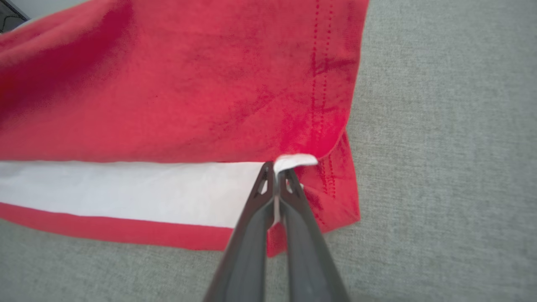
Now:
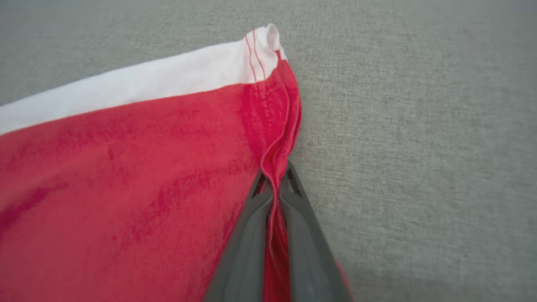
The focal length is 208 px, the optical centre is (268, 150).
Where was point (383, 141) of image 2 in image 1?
[392, 16]
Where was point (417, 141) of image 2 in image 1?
[412, 14]
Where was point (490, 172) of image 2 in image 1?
[459, 24]
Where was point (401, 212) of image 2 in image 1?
[407, 42]
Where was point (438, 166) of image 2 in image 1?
[427, 23]
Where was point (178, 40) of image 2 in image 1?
out of view
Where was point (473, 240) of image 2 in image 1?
[453, 50]
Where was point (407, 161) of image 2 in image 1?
[408, 22]
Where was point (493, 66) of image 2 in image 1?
out of view
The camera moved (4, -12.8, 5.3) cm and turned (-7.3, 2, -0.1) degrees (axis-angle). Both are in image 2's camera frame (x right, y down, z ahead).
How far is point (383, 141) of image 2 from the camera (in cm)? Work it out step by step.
In image 1: (392, 16)
Lens distortion: small
With the camera's turn undone = (392, 16) rotated by (7.3, -2, 0.1) degrees = (394, -21)
Shift in y = -21 - 141 = -162 px
Pixels from centre = -21 - 150 = -171 px
Depth = (focal length * move down - pixels from centre * move ahead) / shift = (208 * (-12.8) - (-171) * 5.3) / (-162) = (-2662.4 - (-906.3)) / (-162) = -1756.1 / (-162) = 10.8 cm
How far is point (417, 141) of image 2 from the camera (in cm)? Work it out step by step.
In image 1: (412, 14)
Lens distortion: too large to triangulate
Depth: about 10.2 cm
